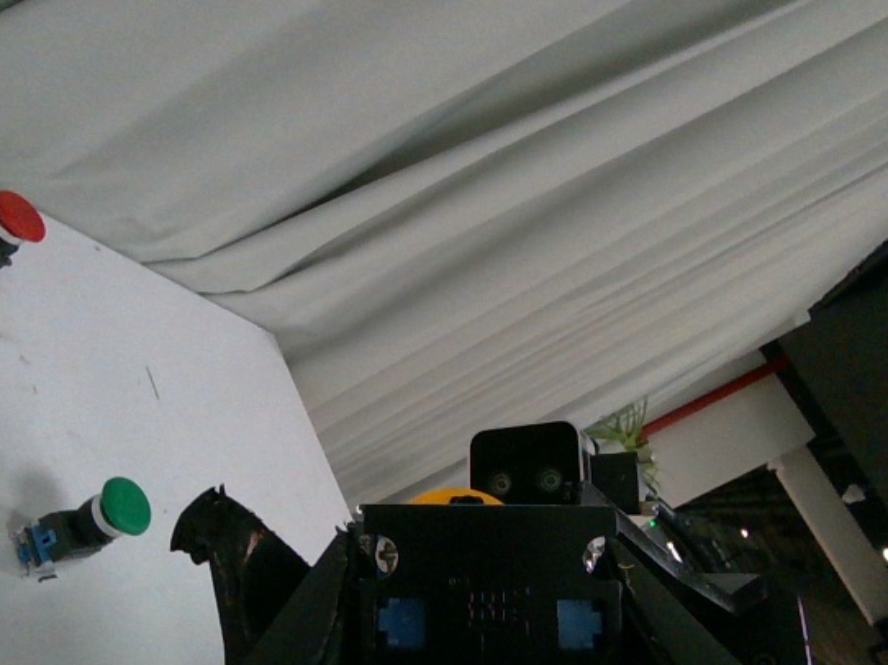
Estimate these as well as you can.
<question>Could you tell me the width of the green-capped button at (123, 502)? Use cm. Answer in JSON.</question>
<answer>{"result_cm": 3.7}</answer>
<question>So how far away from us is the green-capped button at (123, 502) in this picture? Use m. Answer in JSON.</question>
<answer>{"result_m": 0.392}</answer>
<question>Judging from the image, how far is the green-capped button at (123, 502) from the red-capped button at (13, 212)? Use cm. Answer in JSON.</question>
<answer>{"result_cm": 20.9}</answer>
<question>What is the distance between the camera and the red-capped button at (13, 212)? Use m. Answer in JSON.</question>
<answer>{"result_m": 0.427}</answer>
